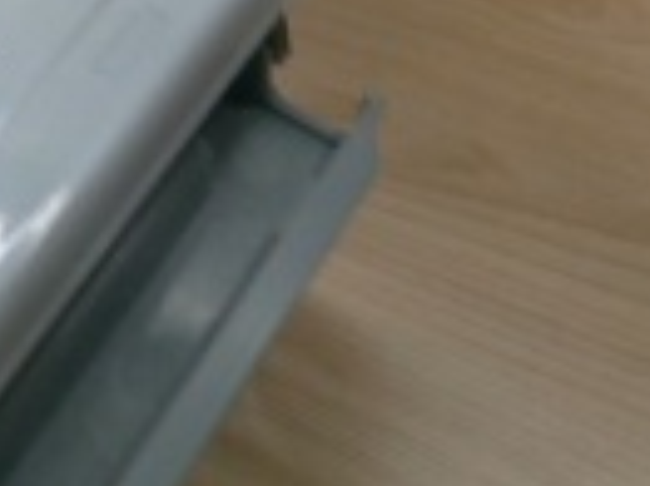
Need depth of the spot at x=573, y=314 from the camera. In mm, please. 250
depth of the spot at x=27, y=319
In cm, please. 12.5
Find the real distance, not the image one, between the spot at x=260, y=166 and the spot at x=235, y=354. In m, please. 0.035
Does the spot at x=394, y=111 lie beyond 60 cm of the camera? no
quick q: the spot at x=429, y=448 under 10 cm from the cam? no
